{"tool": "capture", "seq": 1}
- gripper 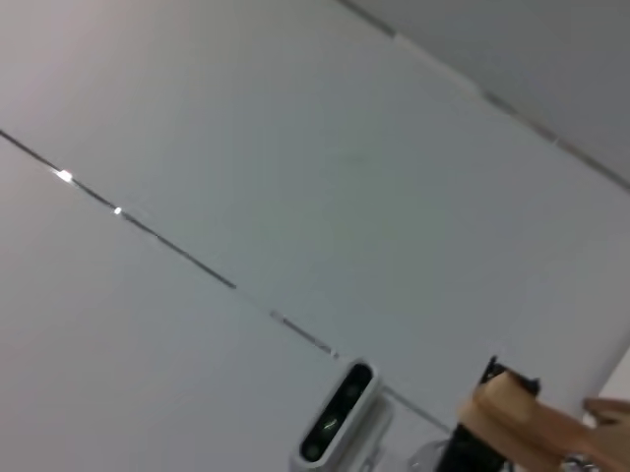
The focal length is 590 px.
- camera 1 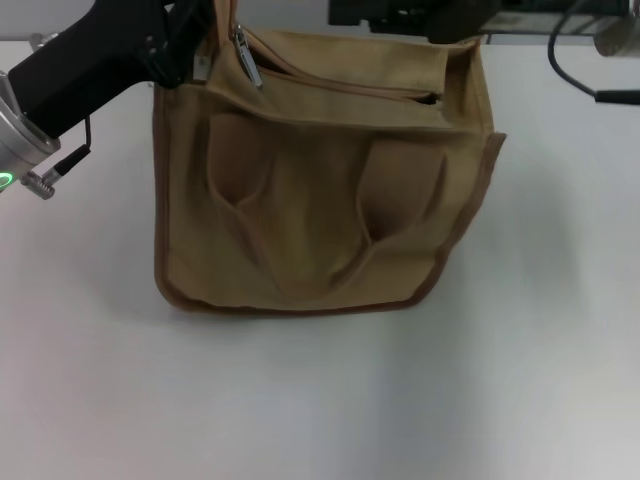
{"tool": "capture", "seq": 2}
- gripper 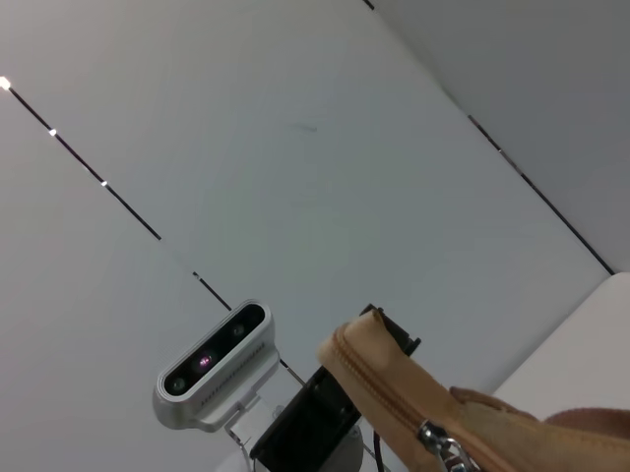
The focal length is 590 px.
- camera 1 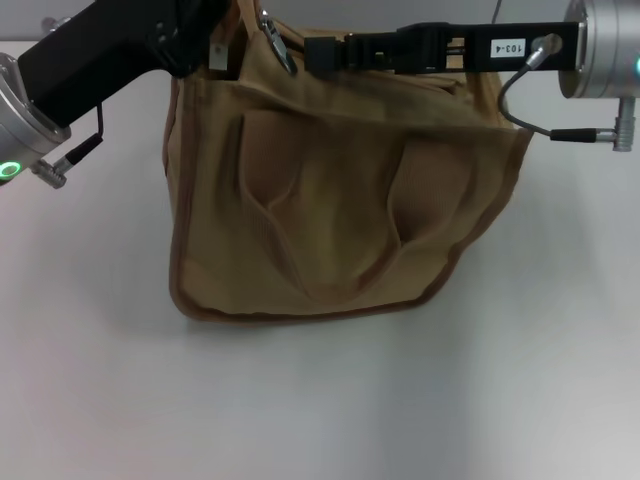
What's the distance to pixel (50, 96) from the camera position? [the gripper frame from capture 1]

approx. 79.9 cm

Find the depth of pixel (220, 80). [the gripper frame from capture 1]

approx. 80.9 cm

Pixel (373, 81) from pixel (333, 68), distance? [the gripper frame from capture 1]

approx. 5.8 cm

